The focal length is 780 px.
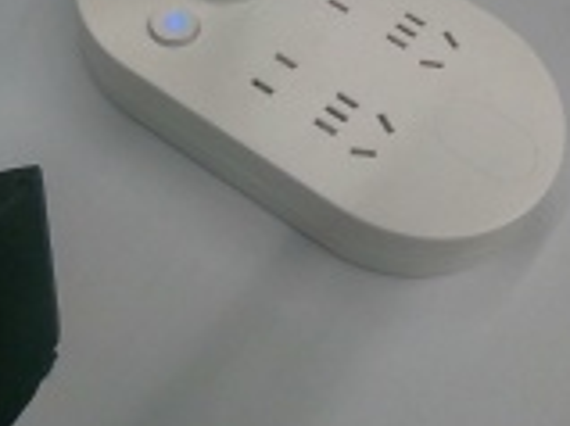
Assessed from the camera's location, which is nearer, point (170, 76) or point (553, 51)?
point (170, 76)

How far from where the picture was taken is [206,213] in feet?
0.850

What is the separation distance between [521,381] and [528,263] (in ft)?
0.134

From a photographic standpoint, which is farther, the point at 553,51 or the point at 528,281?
the point at 553,51

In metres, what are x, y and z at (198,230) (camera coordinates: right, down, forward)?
(-0.027, 0.005, 0.256)

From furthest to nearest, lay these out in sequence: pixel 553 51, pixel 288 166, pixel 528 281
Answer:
pixel 553 51
pixel 528 281
pixel 288 166

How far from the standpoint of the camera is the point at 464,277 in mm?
258

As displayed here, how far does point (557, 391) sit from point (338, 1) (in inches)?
5.80

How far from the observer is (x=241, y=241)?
25.6cm

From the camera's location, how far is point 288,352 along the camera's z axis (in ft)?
0.794

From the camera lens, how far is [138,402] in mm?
232

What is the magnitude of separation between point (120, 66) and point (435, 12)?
10.9 cm

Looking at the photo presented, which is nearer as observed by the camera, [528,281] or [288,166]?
[288,166]

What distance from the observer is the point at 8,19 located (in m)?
0.285

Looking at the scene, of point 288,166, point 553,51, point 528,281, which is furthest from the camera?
point 553,51

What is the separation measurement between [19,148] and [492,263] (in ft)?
0.532

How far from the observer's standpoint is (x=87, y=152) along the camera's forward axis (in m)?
0.265

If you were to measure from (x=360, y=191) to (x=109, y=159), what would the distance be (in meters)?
0.088

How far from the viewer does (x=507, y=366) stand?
24.6cm

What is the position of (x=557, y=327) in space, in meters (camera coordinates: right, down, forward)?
(0.090, 0.038, 0.253)

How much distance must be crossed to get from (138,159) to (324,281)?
0.075 meters

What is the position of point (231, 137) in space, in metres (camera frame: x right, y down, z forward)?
(-0.016, -0.023, 0.238)

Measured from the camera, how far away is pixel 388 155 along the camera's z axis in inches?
9.42
